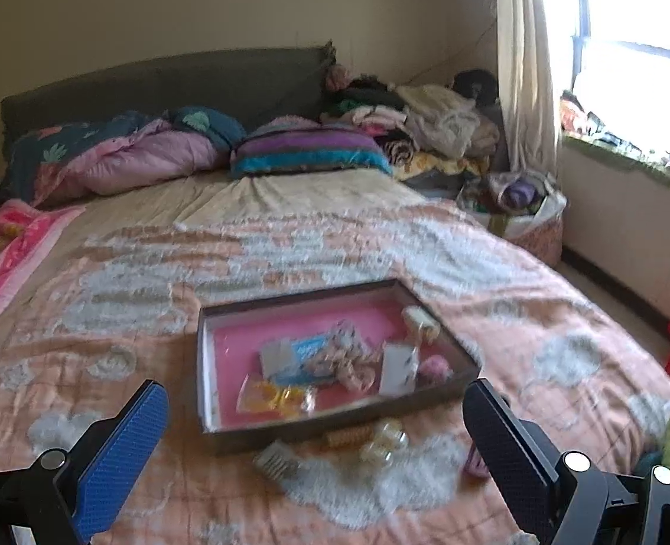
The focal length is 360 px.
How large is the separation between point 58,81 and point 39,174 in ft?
4.031

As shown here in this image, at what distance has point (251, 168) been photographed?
50.20 inches

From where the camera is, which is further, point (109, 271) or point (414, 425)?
point (109, 271)

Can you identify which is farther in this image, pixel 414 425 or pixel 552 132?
pixel 552 132

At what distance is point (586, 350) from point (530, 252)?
1210mm

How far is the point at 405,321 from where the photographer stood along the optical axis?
0.512 metres

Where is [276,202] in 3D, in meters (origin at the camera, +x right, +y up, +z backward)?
(-0.166, 0.203, -1.030)

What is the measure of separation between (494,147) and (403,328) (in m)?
1.746

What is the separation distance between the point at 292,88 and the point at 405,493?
216.2 cm

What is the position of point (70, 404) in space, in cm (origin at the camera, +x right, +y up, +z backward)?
(-32.4, -16.0, -33.8)

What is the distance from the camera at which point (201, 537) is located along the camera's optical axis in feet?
0.766

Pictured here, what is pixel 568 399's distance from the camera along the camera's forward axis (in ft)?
1.222

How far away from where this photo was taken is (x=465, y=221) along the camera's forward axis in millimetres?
907

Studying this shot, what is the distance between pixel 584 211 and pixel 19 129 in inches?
128.10

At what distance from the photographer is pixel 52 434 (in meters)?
0.289

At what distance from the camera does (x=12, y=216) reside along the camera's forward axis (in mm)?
884

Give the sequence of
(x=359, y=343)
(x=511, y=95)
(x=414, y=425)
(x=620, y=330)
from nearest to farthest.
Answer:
(x=414, y=425), (x=359, y=343), (x=620, y=330), (x=511, y=95)

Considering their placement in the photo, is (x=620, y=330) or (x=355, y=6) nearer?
(x=620, y=330)

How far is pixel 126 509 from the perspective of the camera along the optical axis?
239 mm

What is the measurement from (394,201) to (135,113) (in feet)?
3.849

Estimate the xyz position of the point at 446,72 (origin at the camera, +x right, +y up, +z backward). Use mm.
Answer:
(803, 1406, -2204)

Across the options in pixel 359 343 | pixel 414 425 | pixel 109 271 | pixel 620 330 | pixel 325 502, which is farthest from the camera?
pixel 109 271

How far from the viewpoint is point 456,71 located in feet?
7.073
